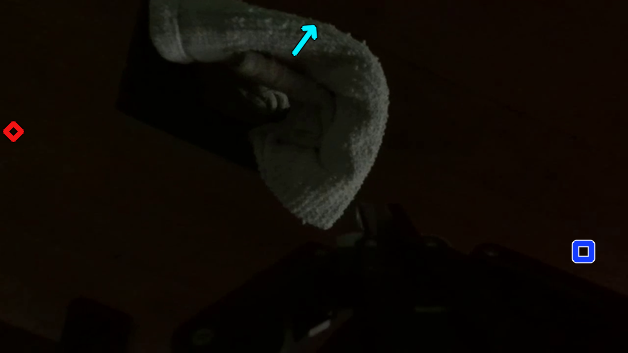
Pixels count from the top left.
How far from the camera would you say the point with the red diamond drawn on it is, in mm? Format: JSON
{"result_mm": 362}
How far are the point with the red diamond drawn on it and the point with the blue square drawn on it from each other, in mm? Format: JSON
{"result_mm": 580}
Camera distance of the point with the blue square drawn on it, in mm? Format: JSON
{"result_mm": 356}
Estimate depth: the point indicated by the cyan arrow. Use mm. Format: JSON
{"result_mm": 172}
